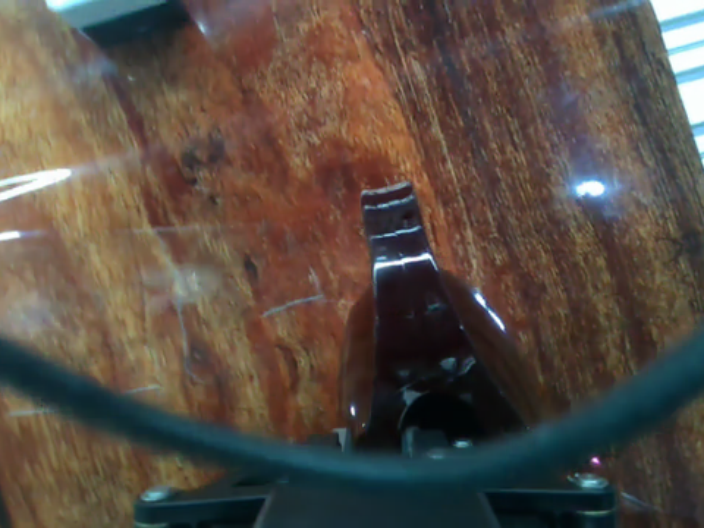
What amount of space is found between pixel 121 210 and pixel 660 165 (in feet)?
1.276

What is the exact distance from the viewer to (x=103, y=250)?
1.573ft

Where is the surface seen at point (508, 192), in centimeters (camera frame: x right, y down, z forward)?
(11.3, -5.1, 47.3)

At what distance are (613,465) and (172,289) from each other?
33.8 centimetres

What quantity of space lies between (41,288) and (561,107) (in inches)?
15.41

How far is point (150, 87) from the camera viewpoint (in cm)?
48.1

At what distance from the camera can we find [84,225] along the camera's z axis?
0.480m

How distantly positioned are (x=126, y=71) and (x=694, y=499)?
0.507 meters

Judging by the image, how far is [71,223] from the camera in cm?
48.0

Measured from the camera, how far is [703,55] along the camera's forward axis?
1.553ft

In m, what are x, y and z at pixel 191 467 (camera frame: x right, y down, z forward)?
(-0.112, 0.142, 0.473)

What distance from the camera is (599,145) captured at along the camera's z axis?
473mm

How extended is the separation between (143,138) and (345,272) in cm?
17.2

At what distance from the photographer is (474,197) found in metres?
0.474

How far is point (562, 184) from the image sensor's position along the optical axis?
1.550 feet

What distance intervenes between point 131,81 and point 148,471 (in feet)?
0.904

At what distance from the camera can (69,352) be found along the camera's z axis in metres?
0.479

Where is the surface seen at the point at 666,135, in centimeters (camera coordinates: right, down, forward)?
(22.9, -9.3, 47.2)
